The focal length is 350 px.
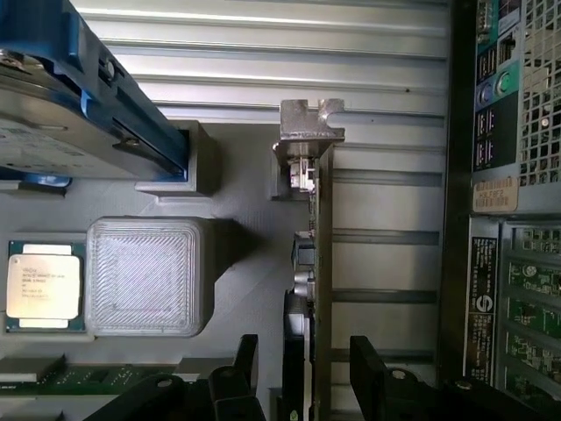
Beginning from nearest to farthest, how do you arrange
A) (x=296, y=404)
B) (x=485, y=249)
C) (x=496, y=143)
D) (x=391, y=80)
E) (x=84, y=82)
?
(x=84, y=82) < (x=296, y=404) < (x=496, y=143) < (x=485, y=249) < (x=391, y=80)

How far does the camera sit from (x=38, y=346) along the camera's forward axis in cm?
21.2

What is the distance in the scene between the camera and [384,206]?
23.0cm

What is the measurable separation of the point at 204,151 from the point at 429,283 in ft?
0.550

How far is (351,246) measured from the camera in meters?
0.229

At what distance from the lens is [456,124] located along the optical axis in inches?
8.38

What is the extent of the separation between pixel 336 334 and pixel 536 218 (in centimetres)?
13.3

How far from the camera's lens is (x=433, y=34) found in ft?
0.767

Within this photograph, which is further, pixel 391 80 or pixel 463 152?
pixel 391 80

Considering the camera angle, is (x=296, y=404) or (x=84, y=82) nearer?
(x=84, y=82)

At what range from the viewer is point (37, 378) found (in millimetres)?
192

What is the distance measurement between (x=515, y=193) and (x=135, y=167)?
190 millimetres

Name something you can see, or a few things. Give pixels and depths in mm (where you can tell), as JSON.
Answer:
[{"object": "thin green circuit-board gpu", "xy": [322, 262]}, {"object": "ribbed metal table", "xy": [263, 53], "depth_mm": 231}, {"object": "grey moulded holder tray", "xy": [245, 202], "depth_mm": 222}, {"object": "open black computer case", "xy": [513, 218]}, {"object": "small square silver processor chip", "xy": [44, 285], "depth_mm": 201}]

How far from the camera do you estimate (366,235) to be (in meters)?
0.230

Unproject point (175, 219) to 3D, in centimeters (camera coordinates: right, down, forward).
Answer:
(-2.5, 0.1, 8.3)

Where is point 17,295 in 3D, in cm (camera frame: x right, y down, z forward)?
(-15.4, 4.7, 20.0)

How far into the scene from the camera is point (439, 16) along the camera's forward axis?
23.4 cm

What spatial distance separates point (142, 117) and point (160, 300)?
0.073 m
